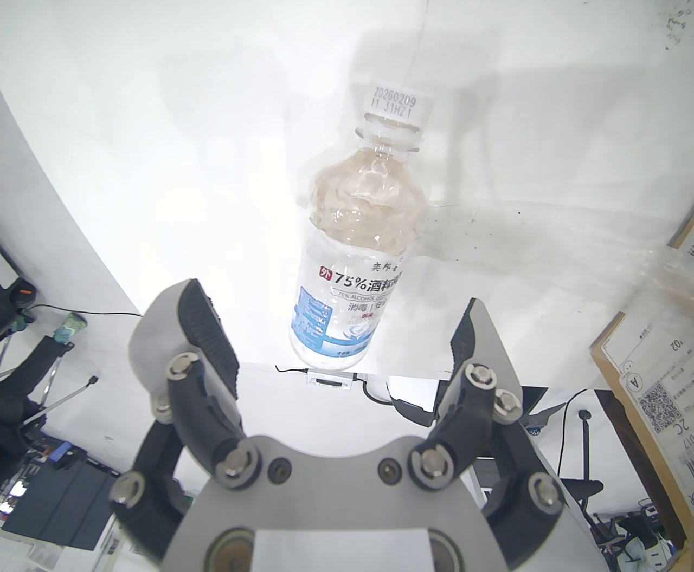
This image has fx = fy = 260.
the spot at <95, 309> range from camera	1361 millimeters.
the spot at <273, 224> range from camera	193 millimeters.
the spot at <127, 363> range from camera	1663 millimeters.
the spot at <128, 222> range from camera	208 millimeters.
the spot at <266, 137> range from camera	154 millimeters.
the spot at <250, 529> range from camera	48 millimeters.
